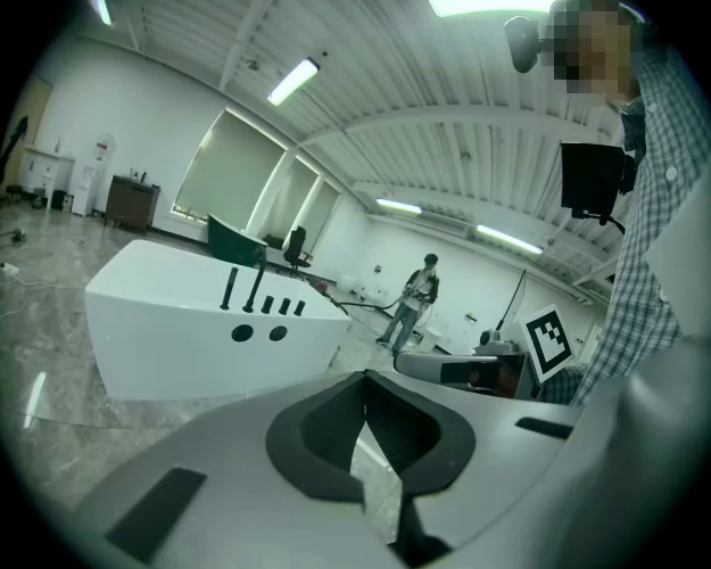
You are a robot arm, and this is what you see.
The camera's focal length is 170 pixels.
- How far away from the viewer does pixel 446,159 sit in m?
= 2.00
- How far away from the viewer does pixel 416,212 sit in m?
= 3.91
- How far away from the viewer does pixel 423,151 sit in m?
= 2.12
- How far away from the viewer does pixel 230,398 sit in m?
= 0.81
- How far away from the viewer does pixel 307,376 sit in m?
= 1.35
